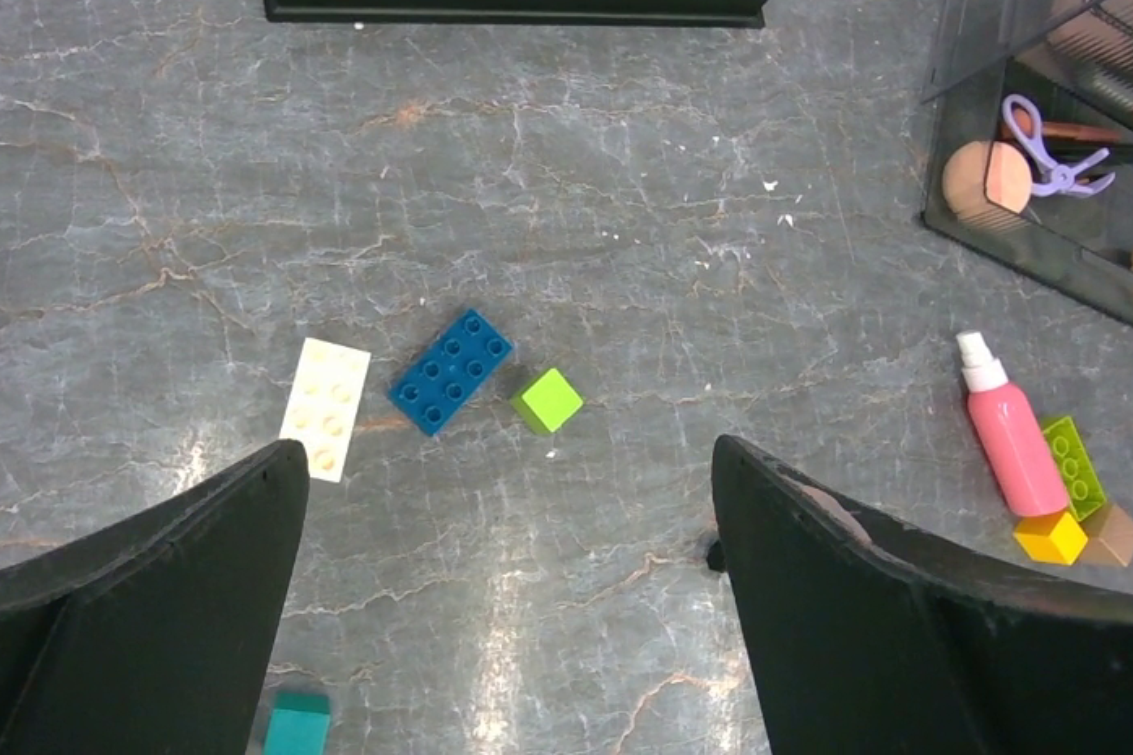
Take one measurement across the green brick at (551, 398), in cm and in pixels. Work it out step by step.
True size ≈ 2.9 cm
Edges: (526, 421), (569, 384)
Size in pixels = √((569 - 526)² + (421 - 384)²) = 57 px
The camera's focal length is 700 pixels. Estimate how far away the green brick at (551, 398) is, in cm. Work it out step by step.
Distance = focal length · true size / size in pixels = 700 · 2.9 / 57 = 35.6 cm
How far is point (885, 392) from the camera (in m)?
0.452
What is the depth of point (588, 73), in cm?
41.9
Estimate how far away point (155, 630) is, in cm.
8.5
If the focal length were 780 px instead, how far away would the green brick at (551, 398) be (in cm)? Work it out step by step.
Distance = focal length · true size / size in pixels = 780 · 2.9 / 57 = 39.7 cm
